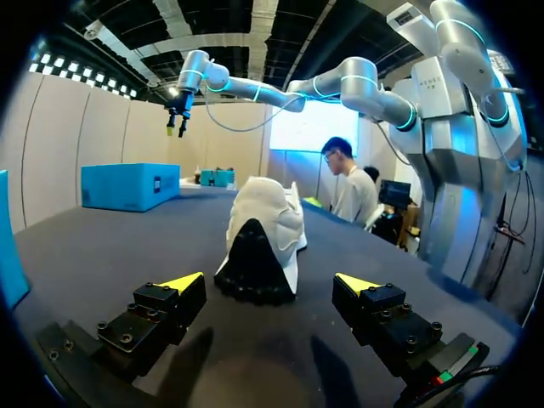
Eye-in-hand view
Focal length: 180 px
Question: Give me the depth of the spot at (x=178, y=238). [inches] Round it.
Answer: 12 in

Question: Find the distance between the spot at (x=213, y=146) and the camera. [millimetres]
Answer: 2341 mm

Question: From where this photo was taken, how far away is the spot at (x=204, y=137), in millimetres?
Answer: 2305 mm

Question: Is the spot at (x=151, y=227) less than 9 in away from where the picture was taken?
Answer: nope

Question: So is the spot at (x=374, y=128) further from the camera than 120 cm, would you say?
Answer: yep

